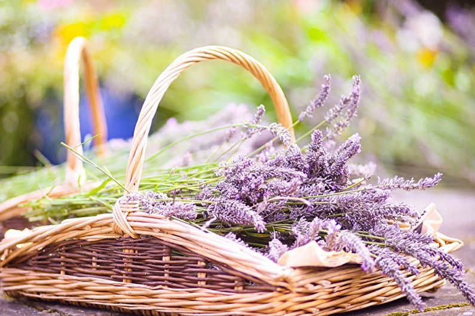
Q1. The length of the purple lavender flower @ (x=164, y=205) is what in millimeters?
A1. Approx. 65 millimetres

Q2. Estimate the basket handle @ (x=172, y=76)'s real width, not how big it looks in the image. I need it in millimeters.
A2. Approx. 139 millimetres

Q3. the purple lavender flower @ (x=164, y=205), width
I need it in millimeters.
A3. Approx. 18 millimetres

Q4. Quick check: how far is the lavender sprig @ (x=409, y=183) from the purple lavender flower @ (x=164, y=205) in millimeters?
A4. Approx. 222 millimetres

